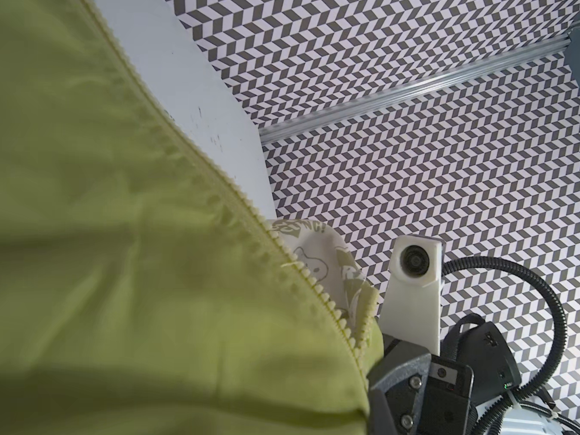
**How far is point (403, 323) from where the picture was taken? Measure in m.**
~0.199 m

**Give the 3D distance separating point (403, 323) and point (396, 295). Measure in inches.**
~0.8 in

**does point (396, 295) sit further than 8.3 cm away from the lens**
Yes

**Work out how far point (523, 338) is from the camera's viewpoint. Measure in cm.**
~60.2 cm

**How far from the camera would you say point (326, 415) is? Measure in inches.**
~2.9 in

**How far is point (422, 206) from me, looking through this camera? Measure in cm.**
~74.1 cm

